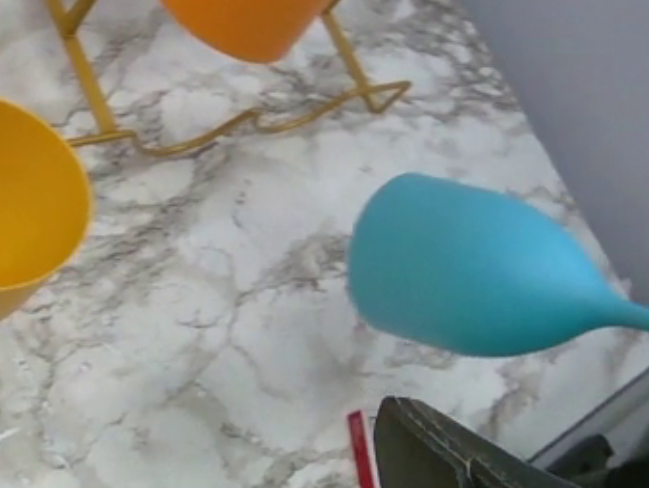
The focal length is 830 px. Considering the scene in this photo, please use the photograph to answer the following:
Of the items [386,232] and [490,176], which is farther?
[490,176]

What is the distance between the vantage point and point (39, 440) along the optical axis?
42.8cm

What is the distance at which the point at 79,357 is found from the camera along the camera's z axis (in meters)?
0.464

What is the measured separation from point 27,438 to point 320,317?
23.5 centimetres

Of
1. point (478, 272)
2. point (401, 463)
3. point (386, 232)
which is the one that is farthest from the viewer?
point (386, 232)

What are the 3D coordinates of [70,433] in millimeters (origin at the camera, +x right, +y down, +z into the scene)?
(-141, 105, 441)

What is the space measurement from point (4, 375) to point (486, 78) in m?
0.582

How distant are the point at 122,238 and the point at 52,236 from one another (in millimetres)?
192

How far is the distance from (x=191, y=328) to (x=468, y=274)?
20.7cm

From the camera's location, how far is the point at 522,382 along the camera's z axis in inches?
27.46

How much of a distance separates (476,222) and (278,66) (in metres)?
0.336

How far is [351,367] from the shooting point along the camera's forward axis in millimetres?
590

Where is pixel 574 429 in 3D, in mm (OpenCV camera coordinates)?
(200, 152, 713)

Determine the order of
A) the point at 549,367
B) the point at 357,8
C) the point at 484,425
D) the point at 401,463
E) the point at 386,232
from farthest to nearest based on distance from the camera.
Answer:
the point at 357,8
the point at 549,367
the point at 484,425
the point at 386,232
the point at 401,463

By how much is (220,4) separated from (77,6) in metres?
0.162

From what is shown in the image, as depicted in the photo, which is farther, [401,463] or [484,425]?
[484,425]

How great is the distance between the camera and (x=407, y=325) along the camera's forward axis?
1.334 feet

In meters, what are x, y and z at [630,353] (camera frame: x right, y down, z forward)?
(0.273, 0.102, 0.809)

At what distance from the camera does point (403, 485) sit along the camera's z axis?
135mm

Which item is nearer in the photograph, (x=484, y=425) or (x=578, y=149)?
(x=484, y=425)

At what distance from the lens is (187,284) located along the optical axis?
53.4cm

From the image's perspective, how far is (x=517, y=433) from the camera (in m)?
0.666

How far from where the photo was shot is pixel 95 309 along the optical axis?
48.4 cm
